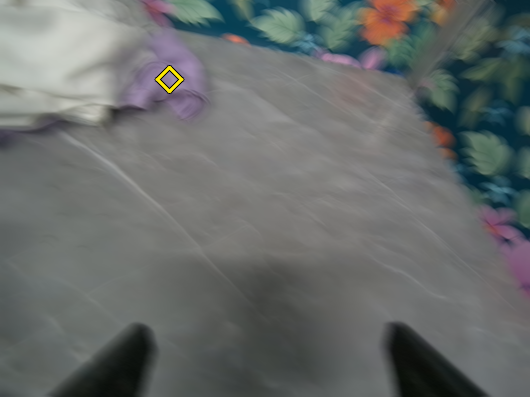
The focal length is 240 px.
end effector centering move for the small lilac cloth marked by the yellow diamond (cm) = left: 9.9, then up: 7.9
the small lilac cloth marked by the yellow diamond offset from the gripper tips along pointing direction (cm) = 21.7
